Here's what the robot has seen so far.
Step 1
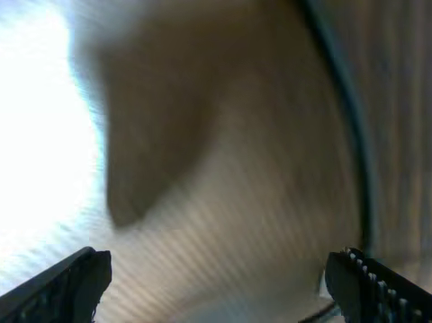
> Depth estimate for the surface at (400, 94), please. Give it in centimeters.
9.1
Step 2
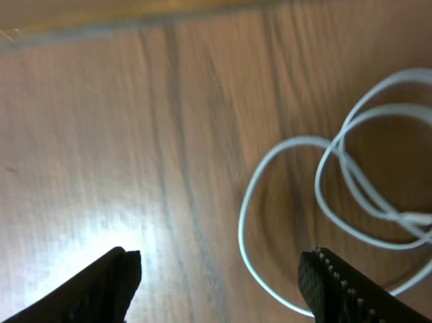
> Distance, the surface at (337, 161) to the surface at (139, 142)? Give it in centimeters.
13.4
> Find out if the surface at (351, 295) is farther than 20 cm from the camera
no
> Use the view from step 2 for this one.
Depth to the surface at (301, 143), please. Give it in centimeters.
19.5
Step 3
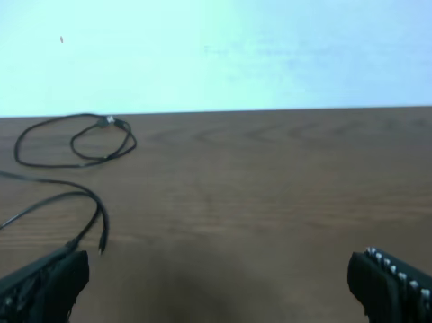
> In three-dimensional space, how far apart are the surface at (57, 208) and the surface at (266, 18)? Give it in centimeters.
51.2
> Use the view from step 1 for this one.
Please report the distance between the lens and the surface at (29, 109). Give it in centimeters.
7.9
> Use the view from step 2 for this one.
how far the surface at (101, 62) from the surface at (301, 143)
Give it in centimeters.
14.9
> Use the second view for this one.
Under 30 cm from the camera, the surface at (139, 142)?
yes
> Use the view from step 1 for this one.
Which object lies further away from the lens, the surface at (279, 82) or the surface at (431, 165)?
surface at (431, 165)
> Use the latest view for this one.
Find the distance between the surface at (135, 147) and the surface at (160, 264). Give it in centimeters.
26.3
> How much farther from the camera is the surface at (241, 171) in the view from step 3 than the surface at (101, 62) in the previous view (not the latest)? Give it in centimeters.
32.7
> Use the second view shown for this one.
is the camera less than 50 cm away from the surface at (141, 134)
yes
